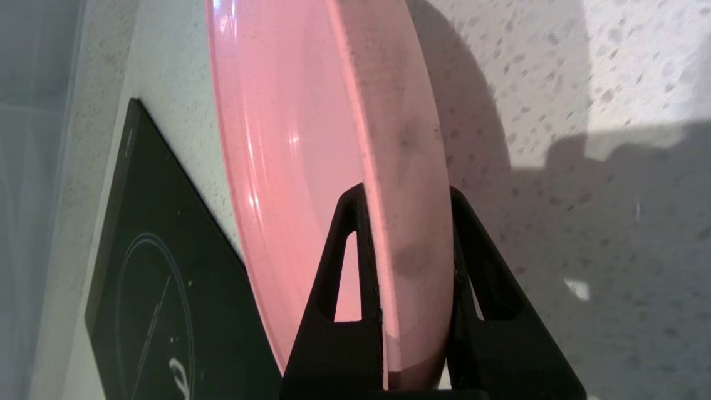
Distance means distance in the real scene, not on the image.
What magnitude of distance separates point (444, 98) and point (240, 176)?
128 millimetres

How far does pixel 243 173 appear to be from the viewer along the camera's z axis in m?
0.239

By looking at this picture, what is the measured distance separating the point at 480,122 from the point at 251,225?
0.466ft

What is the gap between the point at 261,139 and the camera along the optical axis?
23.2 centimetres

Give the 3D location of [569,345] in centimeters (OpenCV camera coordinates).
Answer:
(7.2, 4.9, 13.3)

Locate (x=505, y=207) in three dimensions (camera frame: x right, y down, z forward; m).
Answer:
(0.057, 0.003, 0.151)

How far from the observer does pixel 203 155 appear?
34.0 cm

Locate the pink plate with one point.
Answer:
(317,139)

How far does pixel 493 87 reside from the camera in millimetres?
154

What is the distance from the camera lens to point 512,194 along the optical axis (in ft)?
0.488

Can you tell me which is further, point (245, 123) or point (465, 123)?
point (245, 123)

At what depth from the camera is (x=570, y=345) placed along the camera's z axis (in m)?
0.132

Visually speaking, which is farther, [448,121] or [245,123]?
[245,123]

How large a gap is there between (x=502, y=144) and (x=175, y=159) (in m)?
0.318

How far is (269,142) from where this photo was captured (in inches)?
9.00

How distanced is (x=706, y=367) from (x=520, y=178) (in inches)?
3.01

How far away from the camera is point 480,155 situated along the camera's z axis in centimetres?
15.9
